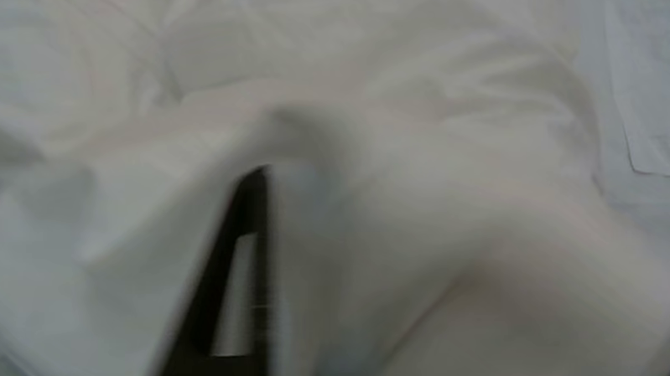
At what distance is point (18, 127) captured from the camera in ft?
1.281

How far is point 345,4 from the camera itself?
405 millimetres

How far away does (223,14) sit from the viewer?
1.333 feet

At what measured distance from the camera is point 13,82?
40.0cm

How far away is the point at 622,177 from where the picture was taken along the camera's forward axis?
0.448 metres

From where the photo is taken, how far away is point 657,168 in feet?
1.466

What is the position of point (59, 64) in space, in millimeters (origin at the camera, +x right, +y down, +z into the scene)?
(-218, -98, 415)

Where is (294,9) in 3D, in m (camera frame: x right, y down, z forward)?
(-0.031, -0.130, 0.405)

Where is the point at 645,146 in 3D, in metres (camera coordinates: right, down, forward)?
(0.246, -0.032, 0.458)

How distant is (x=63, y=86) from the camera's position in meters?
0.412

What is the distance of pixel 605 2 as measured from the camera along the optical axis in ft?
1.798

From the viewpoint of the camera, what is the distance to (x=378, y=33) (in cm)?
40.4
